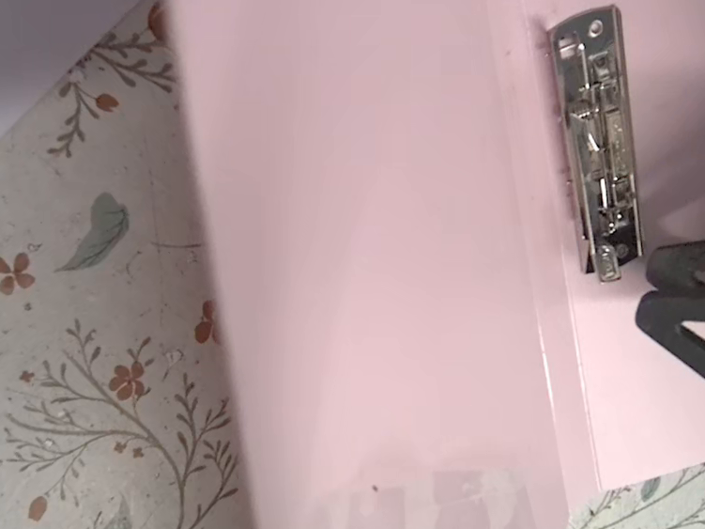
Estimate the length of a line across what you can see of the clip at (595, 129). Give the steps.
Real size: about 10.0 cm
Opposite edges: (583, 12), (612, 280)
Size in the image = sqrt((612 - 583)^2 + (280 - 12)^2) = 270 px
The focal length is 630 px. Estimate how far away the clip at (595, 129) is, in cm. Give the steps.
Depth = focal length * real size / size in the image = 630 * 10.0 / 270 = 23.3 cm
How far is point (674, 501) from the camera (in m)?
0.331
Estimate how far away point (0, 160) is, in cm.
19.0
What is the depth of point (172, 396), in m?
0.224
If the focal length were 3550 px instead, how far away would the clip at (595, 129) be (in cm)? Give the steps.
Depth = focal length * real size / size in the image = 3550 * 10.0 / 270 = 131.5 cm
